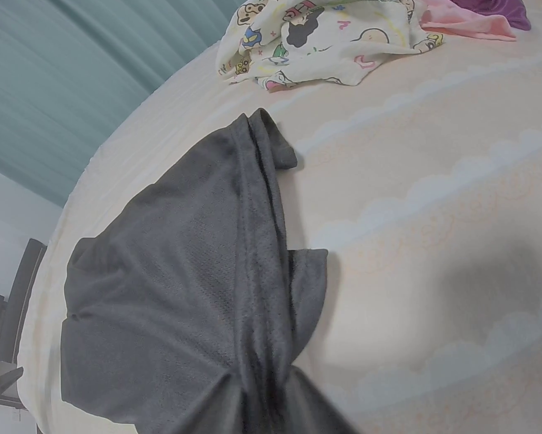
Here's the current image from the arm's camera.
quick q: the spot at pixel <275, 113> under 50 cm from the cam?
Yes
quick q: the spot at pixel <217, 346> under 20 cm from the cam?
Yes
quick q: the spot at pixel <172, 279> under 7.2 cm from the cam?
No
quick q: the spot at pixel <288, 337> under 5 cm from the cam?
No
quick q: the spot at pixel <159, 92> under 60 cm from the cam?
No
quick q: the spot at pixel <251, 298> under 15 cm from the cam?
Yes
